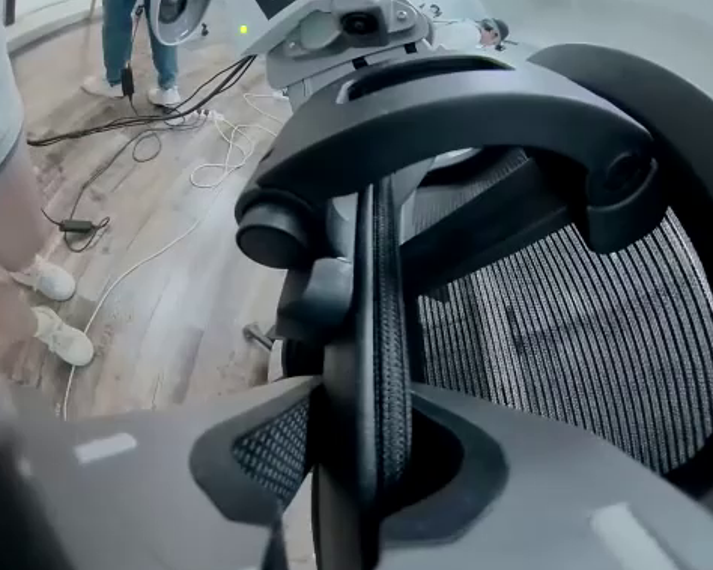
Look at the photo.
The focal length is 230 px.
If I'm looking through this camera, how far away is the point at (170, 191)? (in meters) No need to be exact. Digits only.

0.82

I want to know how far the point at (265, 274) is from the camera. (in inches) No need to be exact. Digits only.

42

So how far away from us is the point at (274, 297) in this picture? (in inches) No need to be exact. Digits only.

42

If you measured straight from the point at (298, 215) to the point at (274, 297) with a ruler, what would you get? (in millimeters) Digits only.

1057

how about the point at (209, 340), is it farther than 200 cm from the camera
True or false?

false

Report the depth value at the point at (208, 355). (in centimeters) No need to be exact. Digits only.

78

